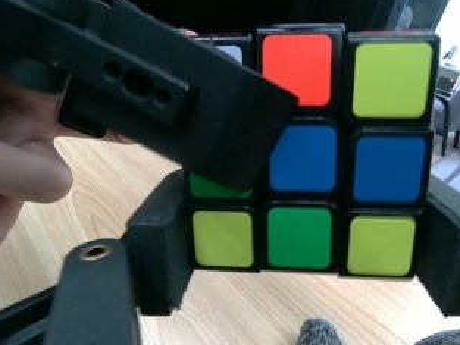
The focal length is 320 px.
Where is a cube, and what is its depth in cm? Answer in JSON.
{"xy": [328, 162], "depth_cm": 7.3}
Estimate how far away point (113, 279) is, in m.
0.055
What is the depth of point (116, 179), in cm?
32.6
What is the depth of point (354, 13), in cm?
127.8
